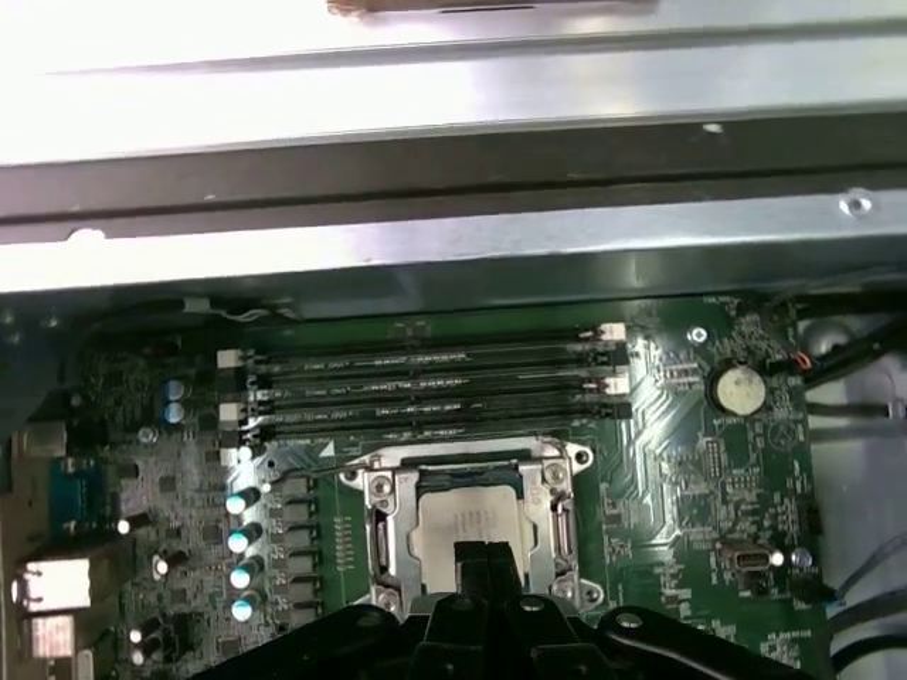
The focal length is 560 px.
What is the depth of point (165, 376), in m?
0.23
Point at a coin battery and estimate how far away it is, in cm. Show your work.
Location: (737, 387)
Opposite edges: (710, 390), (765, 390)
Apparent size = 765 - 710 = 55 px
True size ≈ 2.2 cm
Distance = focal length × true size / apparent size = 560 × 2.2 / 55 = 22.4 cm
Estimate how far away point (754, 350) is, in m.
0.23
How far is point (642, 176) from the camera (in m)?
0.08
